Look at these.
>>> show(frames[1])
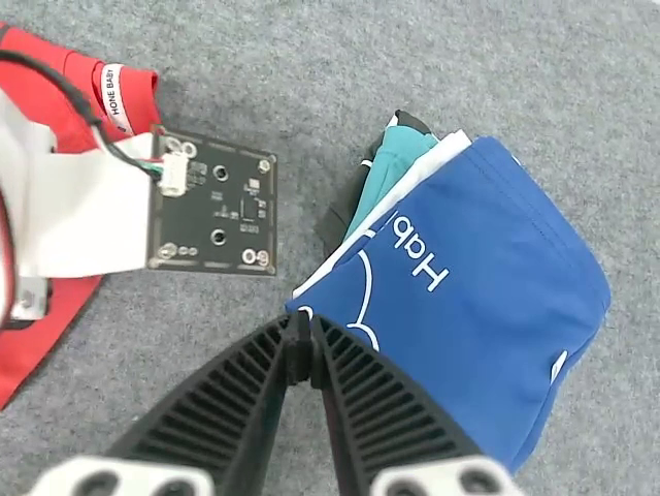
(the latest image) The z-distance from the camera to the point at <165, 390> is 28.3cm.
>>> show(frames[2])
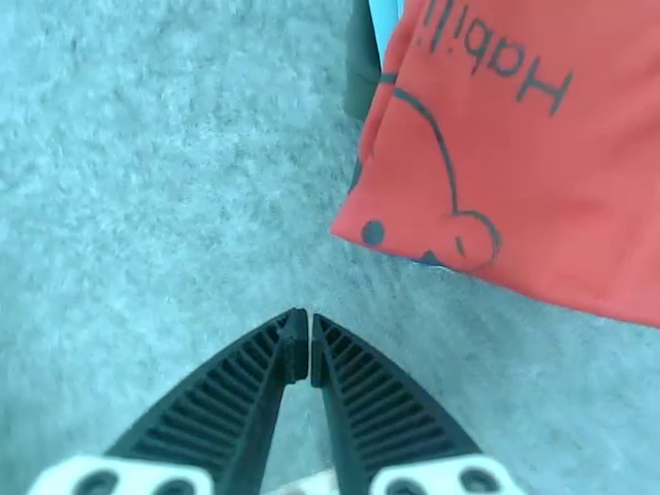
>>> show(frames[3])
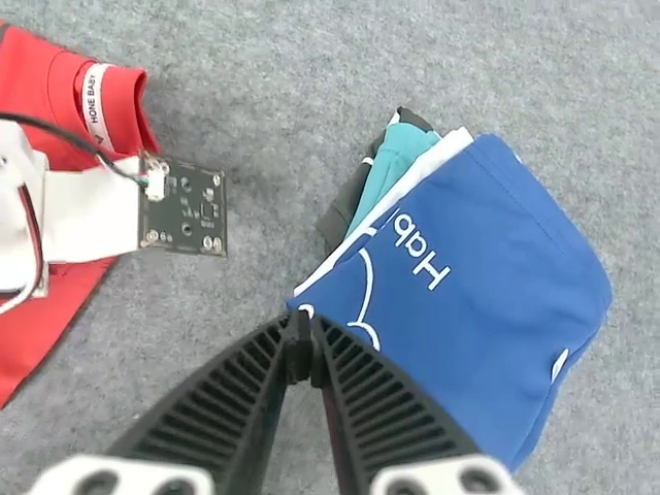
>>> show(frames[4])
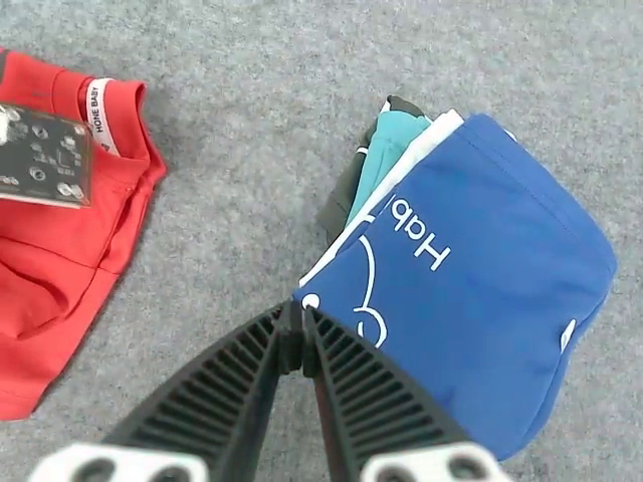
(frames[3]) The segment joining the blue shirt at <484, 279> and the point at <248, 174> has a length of 17.1cm.
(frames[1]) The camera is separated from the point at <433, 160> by 30.4cm.
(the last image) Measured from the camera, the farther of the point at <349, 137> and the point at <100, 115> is the point at <349, 137>.
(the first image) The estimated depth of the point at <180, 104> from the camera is 31.2cm.
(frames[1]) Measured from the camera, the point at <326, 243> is 32.7cm away.
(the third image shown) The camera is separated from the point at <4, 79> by 27.3cm.
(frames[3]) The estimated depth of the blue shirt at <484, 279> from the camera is 28.9cm.
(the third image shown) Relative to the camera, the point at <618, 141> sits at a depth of 44.3cm.
